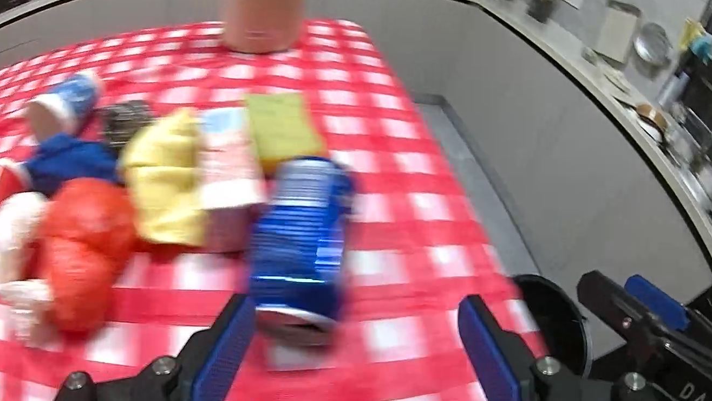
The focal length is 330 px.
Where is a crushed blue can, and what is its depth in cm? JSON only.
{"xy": [298, 233], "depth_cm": 18.0}
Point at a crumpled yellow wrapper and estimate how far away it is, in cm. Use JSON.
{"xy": [167, 179], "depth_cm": 21.8}
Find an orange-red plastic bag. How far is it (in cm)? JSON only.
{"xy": [81, 244], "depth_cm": 16.1}
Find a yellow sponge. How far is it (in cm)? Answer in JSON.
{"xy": [282, 128], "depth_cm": 29.2}
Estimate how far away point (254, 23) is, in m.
0.385
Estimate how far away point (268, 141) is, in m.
0.278
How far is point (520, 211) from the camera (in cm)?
151.6
